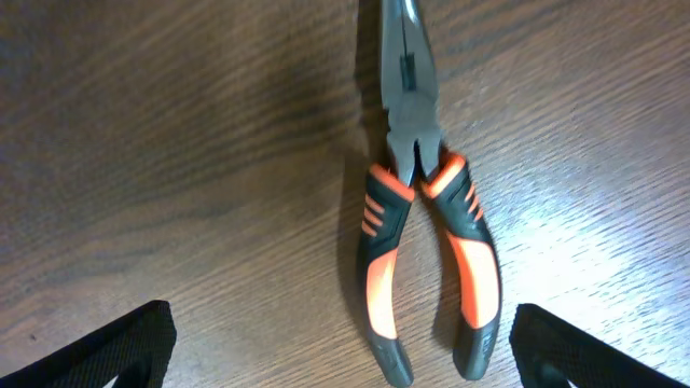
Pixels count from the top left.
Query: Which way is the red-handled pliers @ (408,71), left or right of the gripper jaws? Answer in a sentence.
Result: I'm going with right.
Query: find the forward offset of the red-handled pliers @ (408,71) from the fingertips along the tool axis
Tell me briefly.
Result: Close to 5.0 cm.
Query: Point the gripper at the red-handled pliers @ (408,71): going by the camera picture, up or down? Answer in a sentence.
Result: Shift up, then it points at the red-handled pliers @ (408,71).
